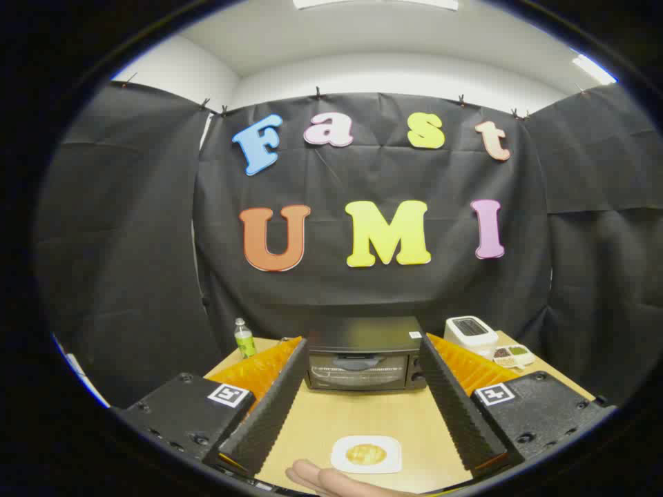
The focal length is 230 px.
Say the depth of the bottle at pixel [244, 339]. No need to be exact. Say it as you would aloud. Six hundred fifty-nine millimetres.
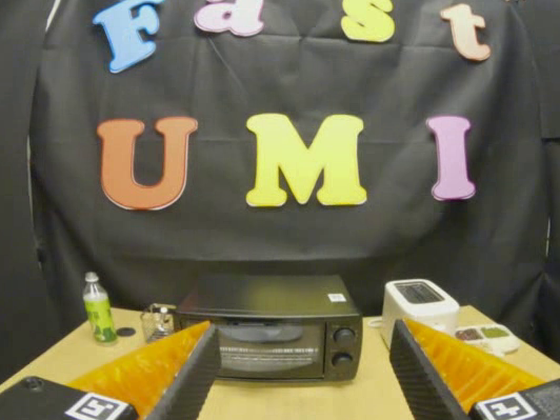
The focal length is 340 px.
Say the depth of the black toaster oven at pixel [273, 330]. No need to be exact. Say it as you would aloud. Five hundred fifty-three millimetres.
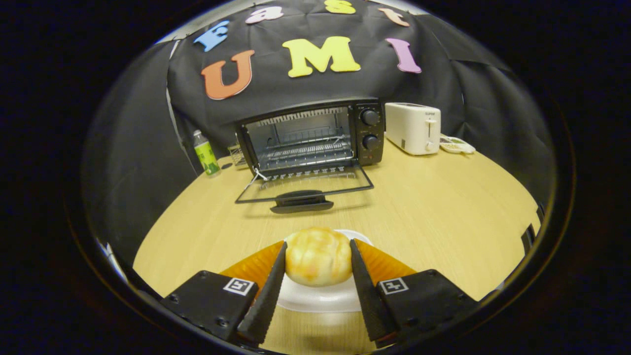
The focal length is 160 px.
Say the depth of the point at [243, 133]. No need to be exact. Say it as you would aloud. Three hundred thirty-one millimetres.
